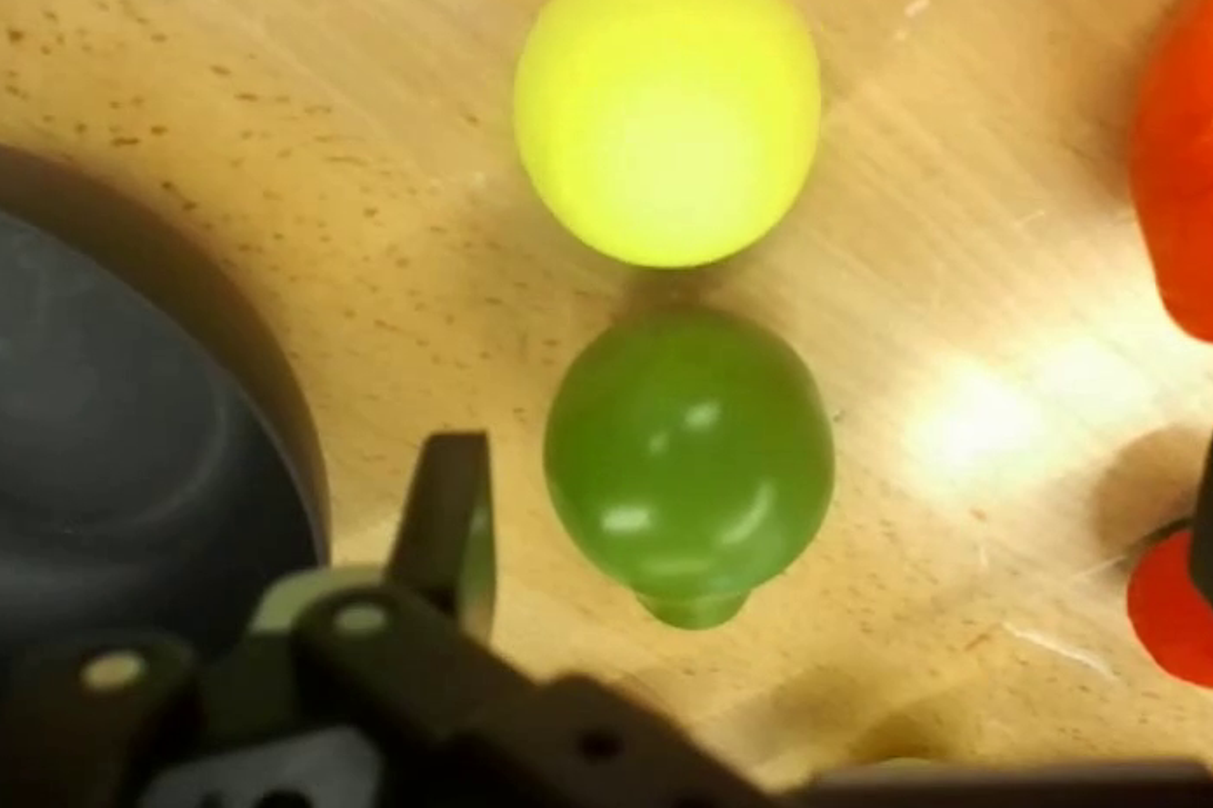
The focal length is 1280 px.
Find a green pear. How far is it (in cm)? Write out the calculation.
Location: (691, 453)
Edge pixels: (585, 350), (794, 559)
Apparent size = √((794 − 585)² + (559 − 350)²) = 296 px
Actual size ≈ 6.2 cm
Depth = focal length × actual size ÷ apparent size = 1280 × 6.2 ÷ 296 = 26.8 cm
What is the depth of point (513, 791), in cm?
8.8
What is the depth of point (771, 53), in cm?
21.1
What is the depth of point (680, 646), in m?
0.36
